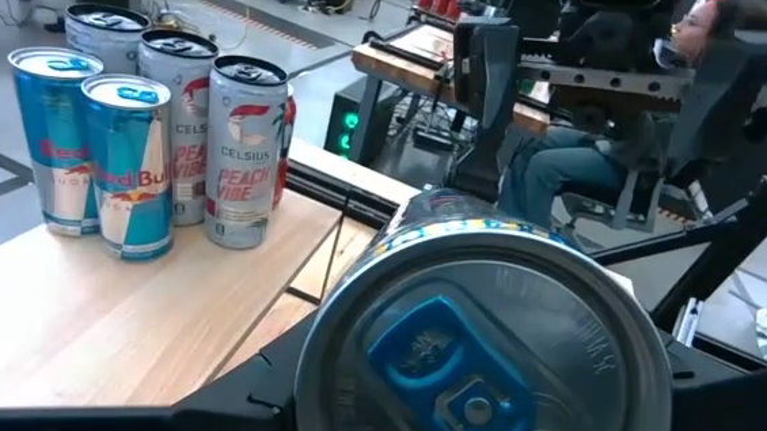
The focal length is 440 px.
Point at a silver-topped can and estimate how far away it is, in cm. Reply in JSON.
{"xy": [249, 80], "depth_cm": 31.5}
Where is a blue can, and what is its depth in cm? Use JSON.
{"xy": [52, 68], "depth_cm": 28.8}
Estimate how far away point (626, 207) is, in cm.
195.9
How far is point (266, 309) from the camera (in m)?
0.362
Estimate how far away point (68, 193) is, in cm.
32.7
